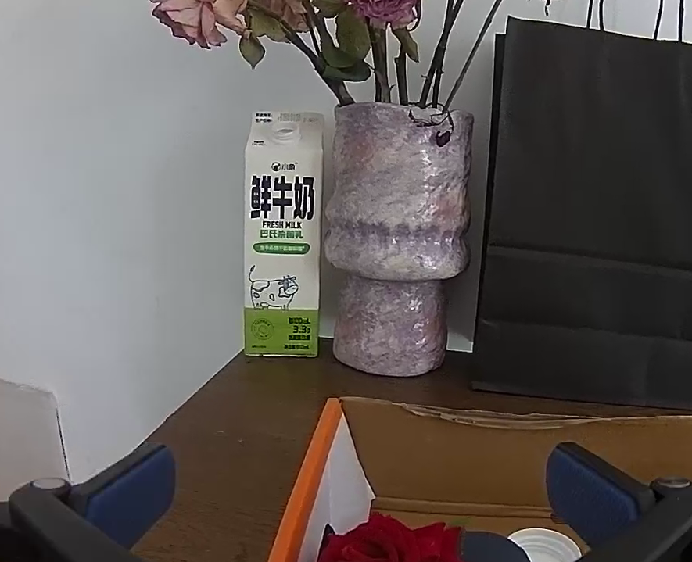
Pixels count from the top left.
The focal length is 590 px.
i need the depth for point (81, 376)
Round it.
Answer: About 0.76m.
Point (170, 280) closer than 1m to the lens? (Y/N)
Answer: Y.
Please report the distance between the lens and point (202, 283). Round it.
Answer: About 0.68m.
